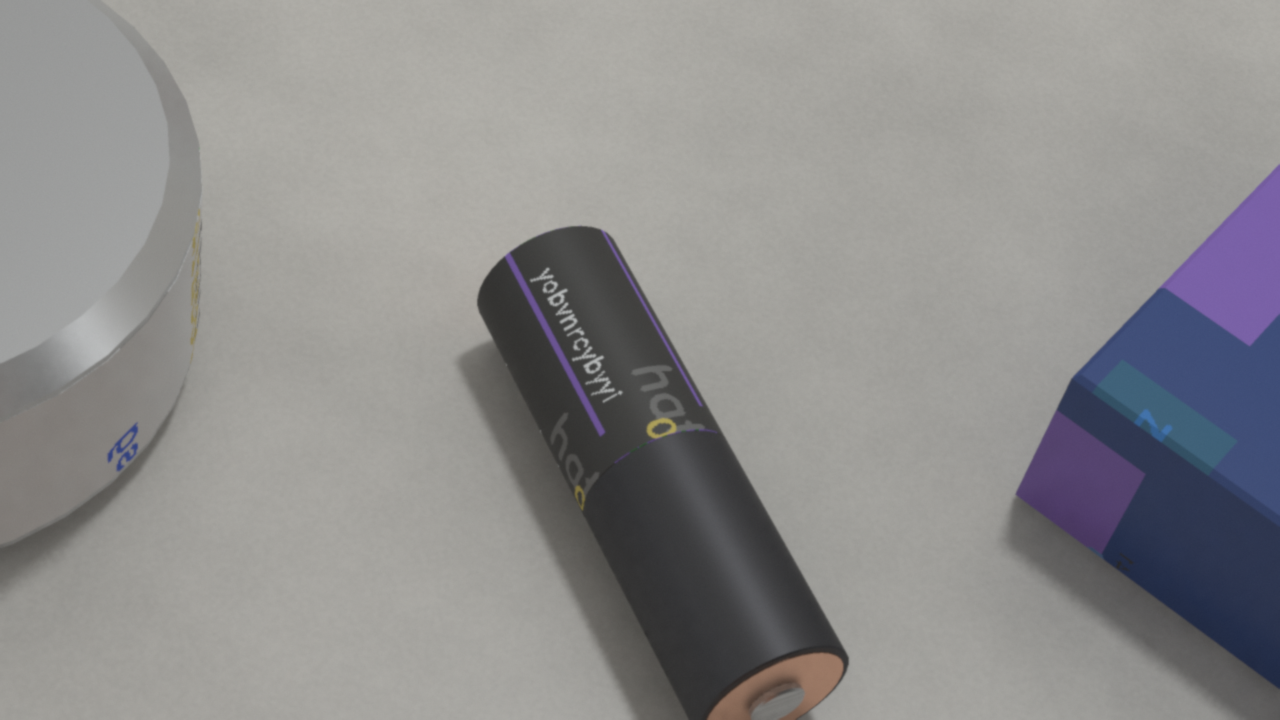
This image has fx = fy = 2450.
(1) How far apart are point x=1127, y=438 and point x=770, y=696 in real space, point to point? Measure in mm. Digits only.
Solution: 59
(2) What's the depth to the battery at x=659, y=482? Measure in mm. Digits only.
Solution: 305
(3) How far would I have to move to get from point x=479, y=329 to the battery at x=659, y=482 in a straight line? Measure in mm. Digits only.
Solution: 48
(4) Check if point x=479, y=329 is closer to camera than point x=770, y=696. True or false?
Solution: false
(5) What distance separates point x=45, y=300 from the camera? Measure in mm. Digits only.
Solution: 289
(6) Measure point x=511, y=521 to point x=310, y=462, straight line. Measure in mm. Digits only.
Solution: 28
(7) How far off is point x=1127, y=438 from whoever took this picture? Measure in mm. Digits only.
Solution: 316
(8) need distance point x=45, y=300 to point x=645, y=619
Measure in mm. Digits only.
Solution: 82
